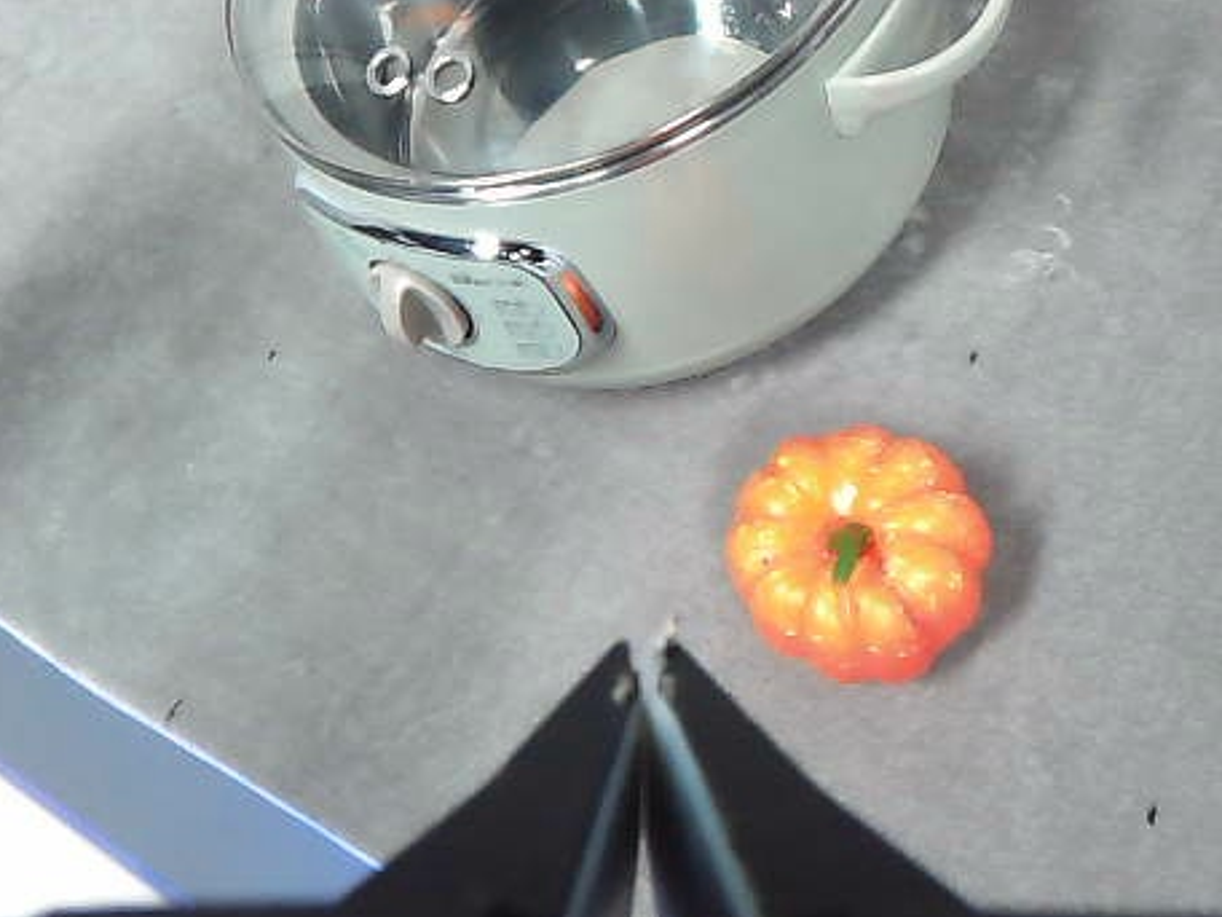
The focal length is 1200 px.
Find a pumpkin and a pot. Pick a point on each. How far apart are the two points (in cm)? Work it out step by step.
Pumpkin: pixel (858, 548), depth ≈ 36.2 cm
Pot: pixel (604, 68), depth ≈ 53.2 cm
Offset across the image ≈ 21.2 cm
Depth offset = 53.2 - 36.2 = 17.0 cm
Straight-line distance = √(offset across the image² + depth offset²) = √(21.2² + 17.0²) = 27.2 cm
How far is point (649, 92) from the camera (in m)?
0.518
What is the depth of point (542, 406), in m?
0.485
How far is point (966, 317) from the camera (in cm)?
44.9
